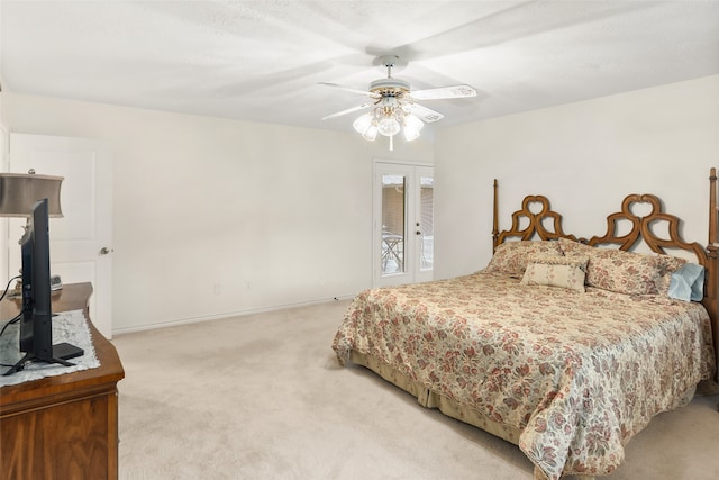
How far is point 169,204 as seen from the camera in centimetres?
437

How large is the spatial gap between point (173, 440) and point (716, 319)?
367 centimetres

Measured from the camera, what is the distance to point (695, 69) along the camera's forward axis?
2.99m

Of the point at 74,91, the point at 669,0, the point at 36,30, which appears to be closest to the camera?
the point at 669,0

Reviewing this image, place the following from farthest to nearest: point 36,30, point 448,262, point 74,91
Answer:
point 448,262, point 74,91, point 36,30

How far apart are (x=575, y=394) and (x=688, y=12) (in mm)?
2029

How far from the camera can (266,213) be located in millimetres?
4996

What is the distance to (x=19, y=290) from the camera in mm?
2262

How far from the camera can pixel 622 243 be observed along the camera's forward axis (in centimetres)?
358

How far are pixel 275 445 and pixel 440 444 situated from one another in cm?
91

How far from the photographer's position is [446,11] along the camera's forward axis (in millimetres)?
2109

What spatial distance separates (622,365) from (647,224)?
1.91 metres

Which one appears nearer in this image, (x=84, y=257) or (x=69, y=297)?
(x=69, y=297)

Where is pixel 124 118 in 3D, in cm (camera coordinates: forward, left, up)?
(409, 235, 121)

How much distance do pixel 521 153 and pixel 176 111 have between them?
12.1ft

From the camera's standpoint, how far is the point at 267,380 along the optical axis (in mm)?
3057

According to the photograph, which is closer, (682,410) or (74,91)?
(682,410)

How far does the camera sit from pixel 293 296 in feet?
17.3

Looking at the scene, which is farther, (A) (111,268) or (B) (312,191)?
(B) (312,191)

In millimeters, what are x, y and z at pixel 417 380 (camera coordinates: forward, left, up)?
(2674, -378, -918)

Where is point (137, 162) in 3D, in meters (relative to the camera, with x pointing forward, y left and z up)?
(4.18, 2.27, 0.79)

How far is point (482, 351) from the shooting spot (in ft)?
7.44

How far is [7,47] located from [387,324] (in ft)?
10.1
